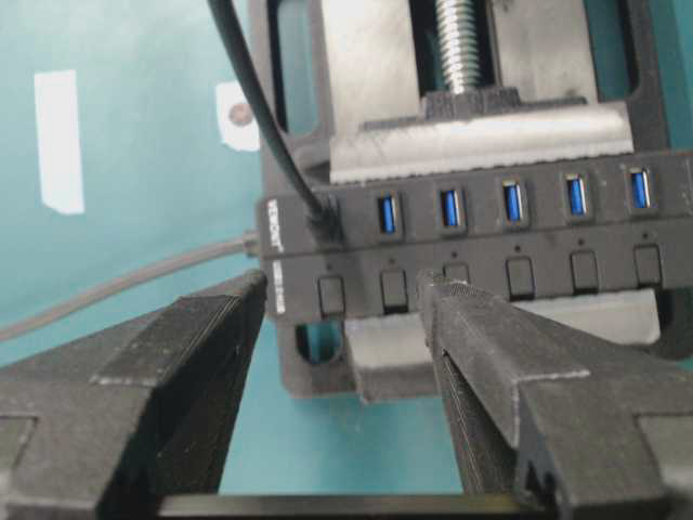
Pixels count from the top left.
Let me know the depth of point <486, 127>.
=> About 237 millimetres.
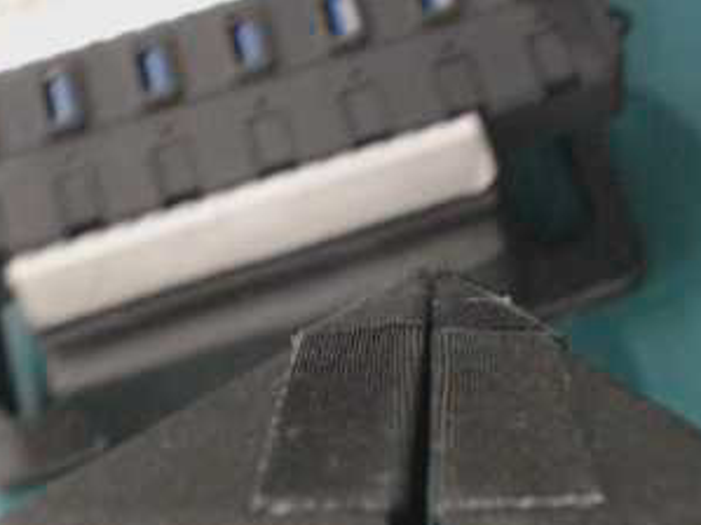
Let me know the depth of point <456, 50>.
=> About 325 millimetres.
